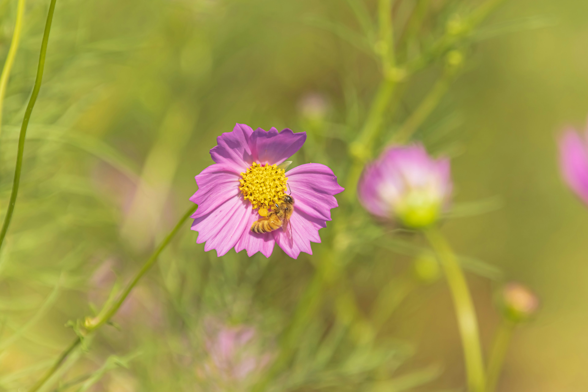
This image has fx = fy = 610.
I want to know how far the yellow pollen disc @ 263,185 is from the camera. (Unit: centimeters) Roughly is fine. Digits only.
19
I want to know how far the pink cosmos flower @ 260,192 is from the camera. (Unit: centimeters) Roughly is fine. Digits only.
19
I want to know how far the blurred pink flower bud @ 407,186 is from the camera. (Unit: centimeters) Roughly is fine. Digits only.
24
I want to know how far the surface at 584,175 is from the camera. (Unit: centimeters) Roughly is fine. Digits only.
27
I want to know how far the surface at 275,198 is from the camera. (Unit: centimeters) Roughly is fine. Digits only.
19
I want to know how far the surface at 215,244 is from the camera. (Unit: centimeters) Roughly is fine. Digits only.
17
